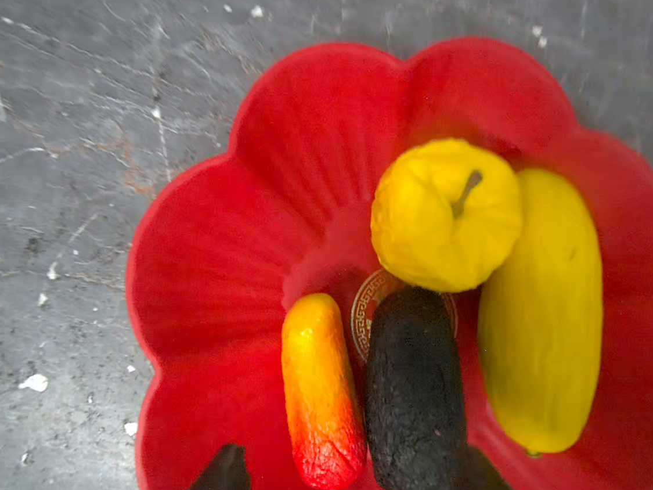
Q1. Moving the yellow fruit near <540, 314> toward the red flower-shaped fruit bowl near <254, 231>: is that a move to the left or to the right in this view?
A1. Left.

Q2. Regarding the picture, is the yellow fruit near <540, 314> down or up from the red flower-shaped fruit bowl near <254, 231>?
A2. Down.

